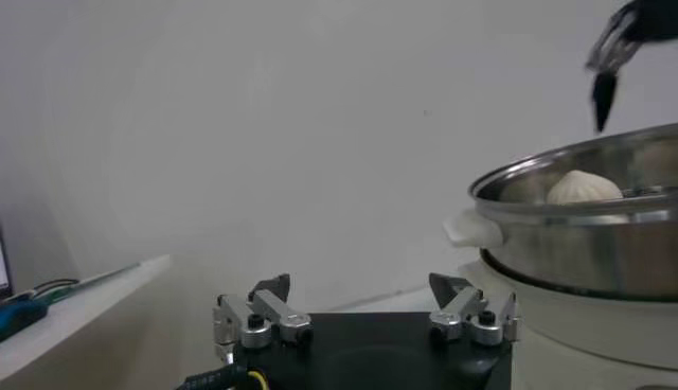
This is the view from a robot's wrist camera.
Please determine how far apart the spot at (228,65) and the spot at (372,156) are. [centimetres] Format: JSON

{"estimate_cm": 30.9}

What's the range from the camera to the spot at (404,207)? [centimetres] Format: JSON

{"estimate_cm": 65.9}

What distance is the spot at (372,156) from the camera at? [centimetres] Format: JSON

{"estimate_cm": 64.5}

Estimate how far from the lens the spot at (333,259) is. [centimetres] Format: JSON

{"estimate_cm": 67.9}

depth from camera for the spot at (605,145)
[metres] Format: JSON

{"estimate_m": 0.440}

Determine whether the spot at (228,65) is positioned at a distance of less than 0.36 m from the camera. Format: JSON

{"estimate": false}

